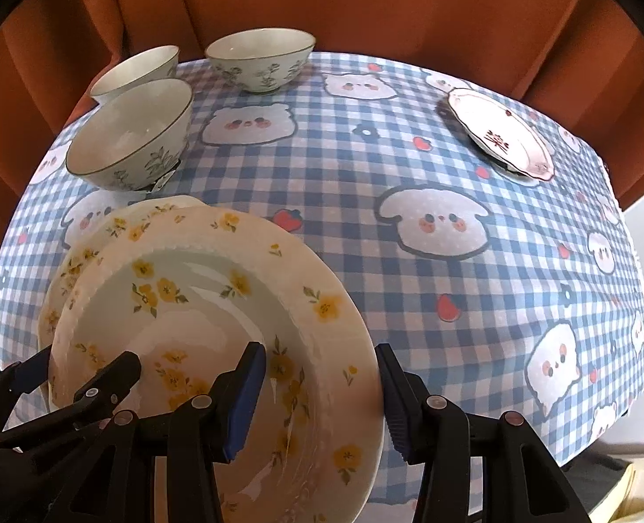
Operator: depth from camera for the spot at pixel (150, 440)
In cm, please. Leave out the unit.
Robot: 5.7
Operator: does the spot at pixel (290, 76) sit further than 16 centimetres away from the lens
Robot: yes
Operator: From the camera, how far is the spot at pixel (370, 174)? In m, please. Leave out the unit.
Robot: 0.244
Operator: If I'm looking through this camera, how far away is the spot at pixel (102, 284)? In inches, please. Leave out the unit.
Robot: 4.9
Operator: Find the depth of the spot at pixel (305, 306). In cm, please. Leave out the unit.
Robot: 11.3
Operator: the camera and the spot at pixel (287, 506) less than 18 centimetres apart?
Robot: yes
